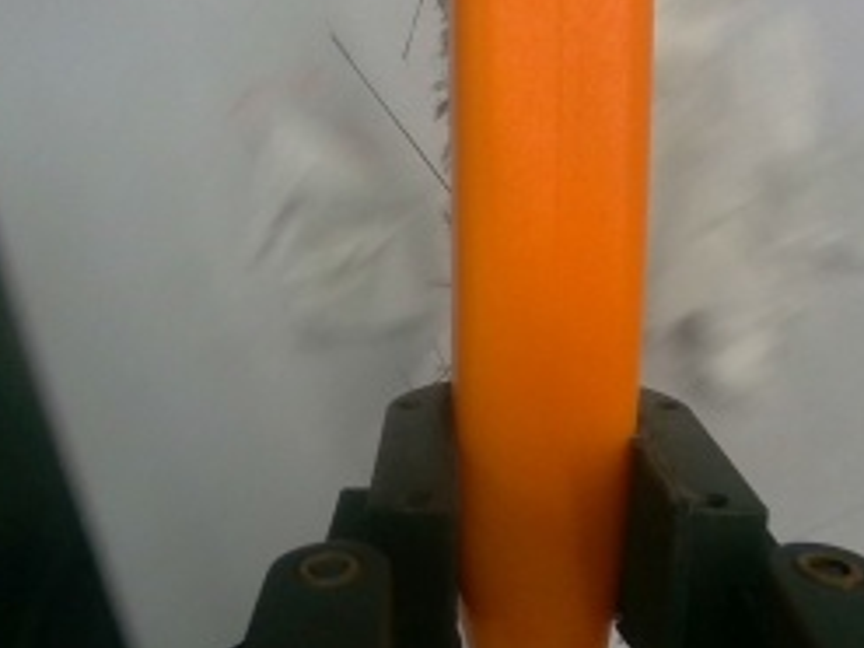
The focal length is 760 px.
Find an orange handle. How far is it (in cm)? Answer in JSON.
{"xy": [550, 40], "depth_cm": 8.0}
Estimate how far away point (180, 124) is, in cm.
24.2
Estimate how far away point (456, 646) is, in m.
0.079
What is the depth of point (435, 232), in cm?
23.0
